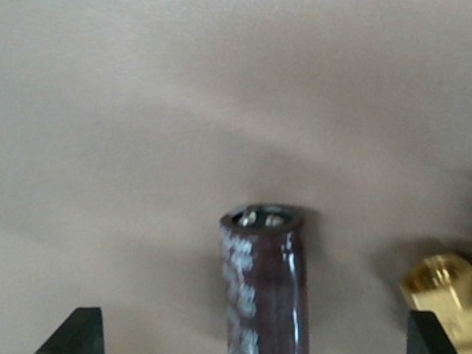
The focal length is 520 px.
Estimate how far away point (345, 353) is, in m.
0.204
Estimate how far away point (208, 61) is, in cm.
18.2
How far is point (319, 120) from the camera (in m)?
0.184
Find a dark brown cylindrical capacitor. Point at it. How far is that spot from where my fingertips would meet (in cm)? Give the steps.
Where the fingertips would meet: at (255, 337), depth ≈ 16.4 cm
Dark brown cylindrical capacitor: at (263, 260), depth ≈ 17.1 cm
Ahead = object depth − fingertip depth = 17.1 − 16.4 = 0.7 cm
Right of the fingertips ≈ 0.3 cm
Down from the fingertips ≈ -2.3 cm
Straight-line distance = √(ahead² + right² + down²) = √(0.7² + 0.3² + (-2.3)²) = 2.4 cm
